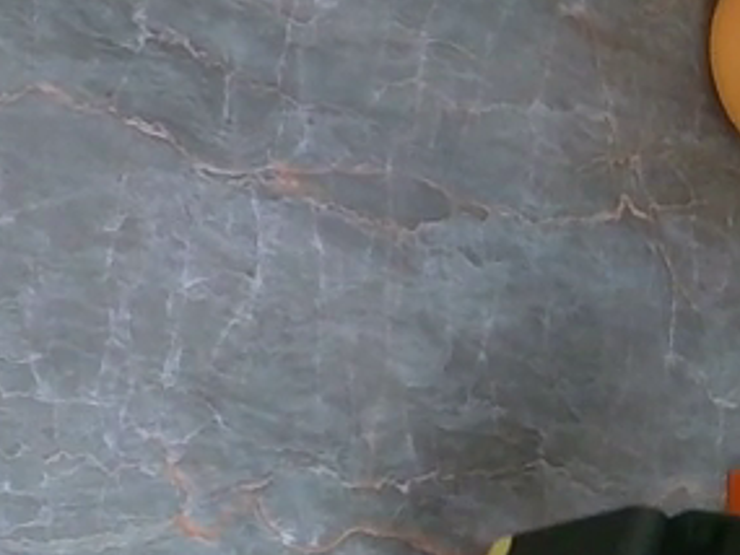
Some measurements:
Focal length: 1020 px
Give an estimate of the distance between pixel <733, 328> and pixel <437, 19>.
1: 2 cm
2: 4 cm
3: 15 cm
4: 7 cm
3
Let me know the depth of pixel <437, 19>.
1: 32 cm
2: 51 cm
1
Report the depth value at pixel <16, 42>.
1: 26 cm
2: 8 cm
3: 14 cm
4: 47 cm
1
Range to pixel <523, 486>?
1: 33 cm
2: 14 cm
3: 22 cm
1
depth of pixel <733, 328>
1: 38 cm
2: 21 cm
1
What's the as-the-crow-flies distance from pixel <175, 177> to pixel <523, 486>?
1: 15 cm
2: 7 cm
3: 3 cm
1
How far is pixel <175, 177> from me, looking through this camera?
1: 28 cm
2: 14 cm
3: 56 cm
1
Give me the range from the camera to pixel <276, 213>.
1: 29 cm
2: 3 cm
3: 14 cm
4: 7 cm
1
